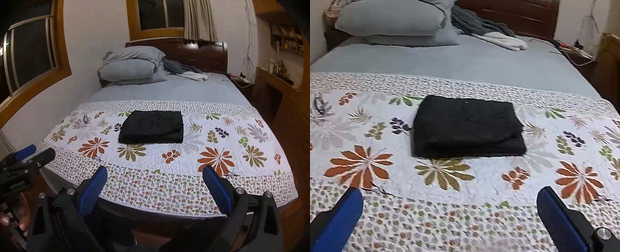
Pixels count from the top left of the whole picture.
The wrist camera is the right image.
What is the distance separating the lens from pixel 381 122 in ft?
2.161

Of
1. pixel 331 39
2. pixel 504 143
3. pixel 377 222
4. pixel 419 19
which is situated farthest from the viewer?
pixel 331 39

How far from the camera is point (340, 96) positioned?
2.435 ft

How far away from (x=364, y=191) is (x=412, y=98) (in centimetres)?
45.8

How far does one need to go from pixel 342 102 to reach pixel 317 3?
158.9 cm

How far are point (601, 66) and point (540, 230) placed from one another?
2558 millimetres

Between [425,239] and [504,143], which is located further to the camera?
[504,143]

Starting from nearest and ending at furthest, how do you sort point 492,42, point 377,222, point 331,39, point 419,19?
point 377,222 → point 419,19 → point 492,42 → point 331,39

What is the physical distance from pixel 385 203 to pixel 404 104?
43.8cm

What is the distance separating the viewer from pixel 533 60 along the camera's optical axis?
1387mm

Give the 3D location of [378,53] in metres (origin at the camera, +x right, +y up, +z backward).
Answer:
(-0.509, 0.436, -1.145)

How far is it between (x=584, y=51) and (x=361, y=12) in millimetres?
2281

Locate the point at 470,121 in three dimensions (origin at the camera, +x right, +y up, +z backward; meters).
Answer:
(0.018, 0.013, -0.632)

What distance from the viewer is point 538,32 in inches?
78.82

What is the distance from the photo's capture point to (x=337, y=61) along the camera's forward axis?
102.2cm

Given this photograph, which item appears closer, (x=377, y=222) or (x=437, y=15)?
(x=377, y=222)

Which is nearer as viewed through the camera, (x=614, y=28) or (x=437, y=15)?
(x=437, y=15)

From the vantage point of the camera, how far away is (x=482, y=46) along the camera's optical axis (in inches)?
56.84

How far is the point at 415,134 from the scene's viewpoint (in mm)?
581

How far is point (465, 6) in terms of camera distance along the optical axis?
1.886 m

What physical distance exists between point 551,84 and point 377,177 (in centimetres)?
99.9

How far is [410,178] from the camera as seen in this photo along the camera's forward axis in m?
0.495

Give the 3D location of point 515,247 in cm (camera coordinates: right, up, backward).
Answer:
(11.3, -25.7, -39.2)
